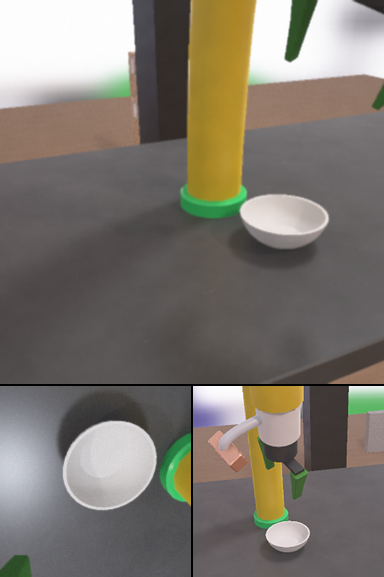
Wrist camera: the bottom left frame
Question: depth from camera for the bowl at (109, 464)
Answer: 32.5 centimeters

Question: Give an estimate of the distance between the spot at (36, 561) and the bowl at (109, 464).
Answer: 15.9 centimeters

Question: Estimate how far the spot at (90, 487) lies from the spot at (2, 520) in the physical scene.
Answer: 10.3 centimeters

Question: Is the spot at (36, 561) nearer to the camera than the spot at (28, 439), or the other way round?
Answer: the spot at (28, 439)

